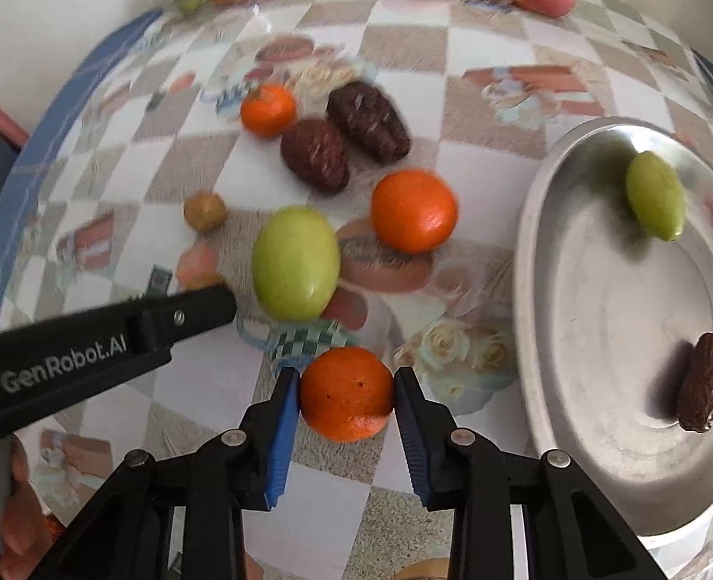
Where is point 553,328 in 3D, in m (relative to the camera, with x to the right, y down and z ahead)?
(0.093, 0.018, 0.135)

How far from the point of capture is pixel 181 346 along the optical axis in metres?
0.164

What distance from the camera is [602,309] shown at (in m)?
0.134

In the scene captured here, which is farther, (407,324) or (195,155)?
(195,155)

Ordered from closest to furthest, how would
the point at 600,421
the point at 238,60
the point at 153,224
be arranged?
the point at 600,421 → the point at 153,224 → the point at 238,60

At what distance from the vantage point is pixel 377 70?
193 millimetres

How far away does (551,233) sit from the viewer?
0.136m

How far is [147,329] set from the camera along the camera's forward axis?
6.1cm

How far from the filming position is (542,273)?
0.433 ft

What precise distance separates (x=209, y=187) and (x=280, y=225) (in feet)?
0.303

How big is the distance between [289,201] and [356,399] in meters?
0.117

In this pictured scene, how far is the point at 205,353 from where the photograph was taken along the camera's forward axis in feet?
0.527

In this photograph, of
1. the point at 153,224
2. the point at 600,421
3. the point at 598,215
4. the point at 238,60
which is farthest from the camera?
the point at 238,60

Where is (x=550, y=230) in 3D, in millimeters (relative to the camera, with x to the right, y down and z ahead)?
(92, -28, 134)

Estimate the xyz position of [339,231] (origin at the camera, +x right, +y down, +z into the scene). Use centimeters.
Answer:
(-0.9, -3.0, 16.7)

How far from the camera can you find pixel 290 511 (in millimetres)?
132

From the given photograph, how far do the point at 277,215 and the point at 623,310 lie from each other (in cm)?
18.3

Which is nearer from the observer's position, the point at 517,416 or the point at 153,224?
the point at 517,416

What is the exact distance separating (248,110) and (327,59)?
0.086 meters

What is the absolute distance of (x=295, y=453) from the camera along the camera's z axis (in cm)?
14.1

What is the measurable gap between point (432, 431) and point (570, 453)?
0.297 feet

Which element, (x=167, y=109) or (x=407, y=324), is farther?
(x=167, y=109)

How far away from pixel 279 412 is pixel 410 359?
0.073 meters
